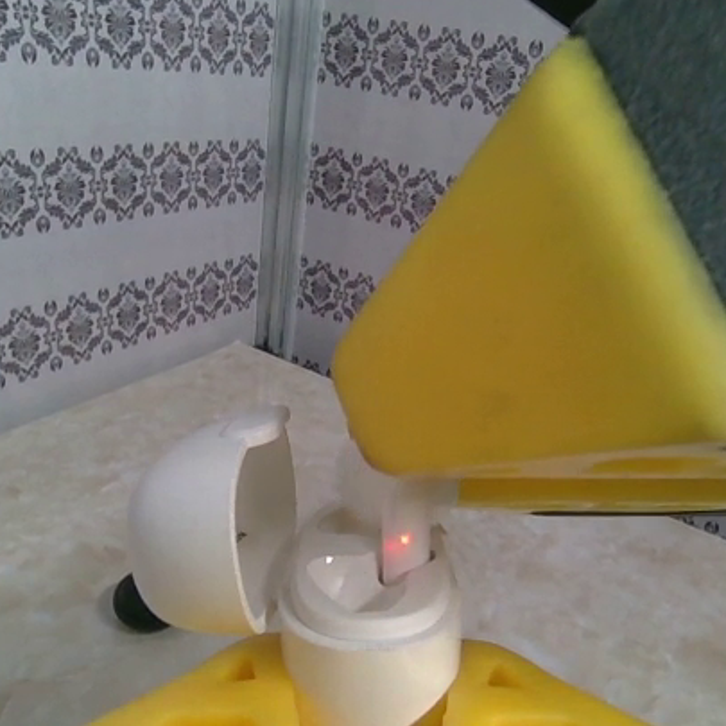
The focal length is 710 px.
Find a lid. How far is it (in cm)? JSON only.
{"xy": [212, 506], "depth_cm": 7.1}
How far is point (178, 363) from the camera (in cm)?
81.8
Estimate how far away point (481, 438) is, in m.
0.064
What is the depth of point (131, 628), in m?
0.454
